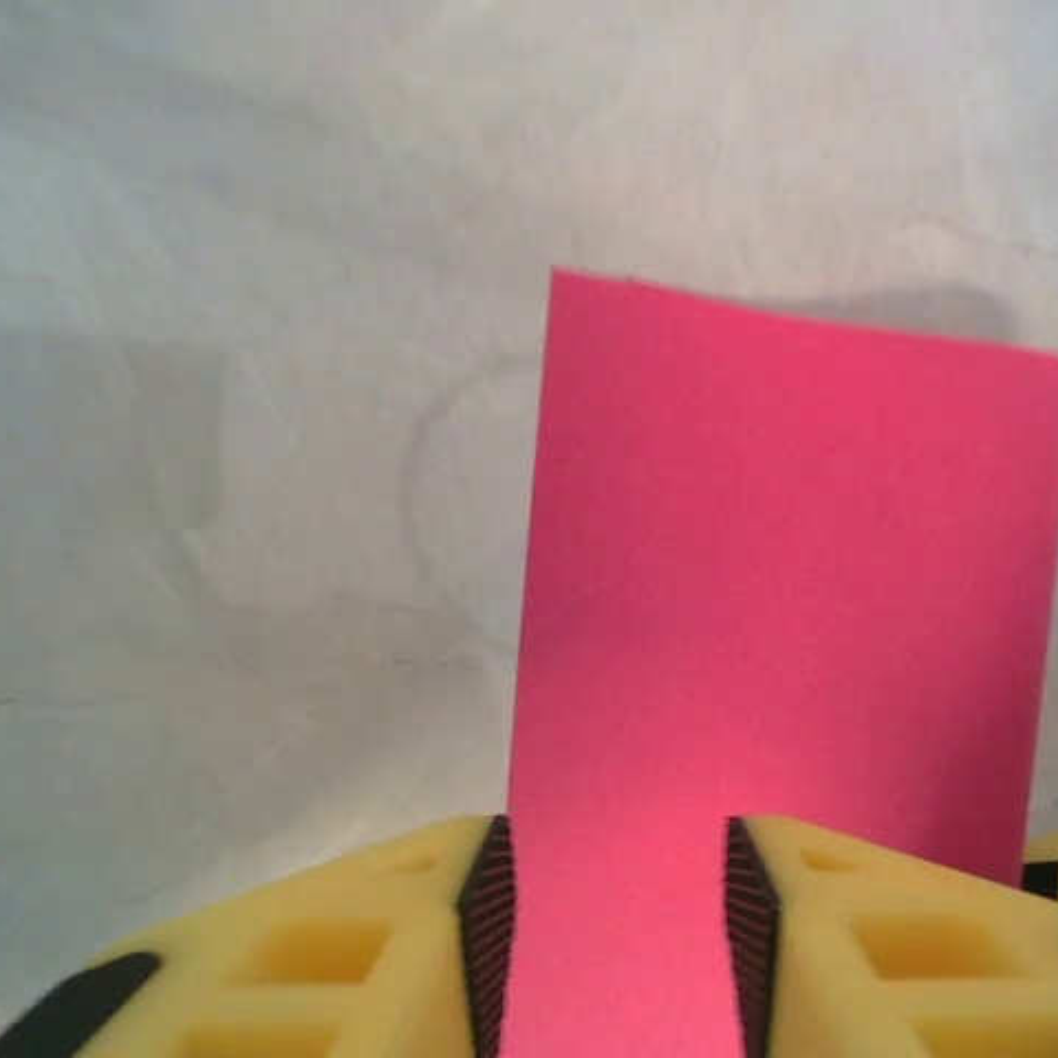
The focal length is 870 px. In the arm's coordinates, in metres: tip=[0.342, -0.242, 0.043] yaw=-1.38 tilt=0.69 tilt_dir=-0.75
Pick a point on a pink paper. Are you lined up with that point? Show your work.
Pink paper: at (796, 516)
Going straight down, the gripper lands at: (511, 788)
Error right in the picture ≈ 0.046 m
Error up in the picture ≈ 0.035 m
Picture right, in the arm's axes = (cos(yaw), sin(yaw)) = (cos(-1.38), sin(-1.38)) = (0.190, -0.982)
Picture up, in the arm's axes = (-sin(yaw), cos(yaw)) = (0.982, 0.190)
Move = error right × picture right + error up × picture up = 0.046 × (0.190, -0.982) + 0.035 × (0.982, 0.190) = (0.043, -0.039) m
New position = tip + move = (0.342, -0.242) + (0.043, -0.039) = (0.385, -0.281) m
Distance to move = √(0.043² + (-0.039)²) = 0.058 m
Lined up (within 0.02 m)? 0.058 ≥ 0.02, so no
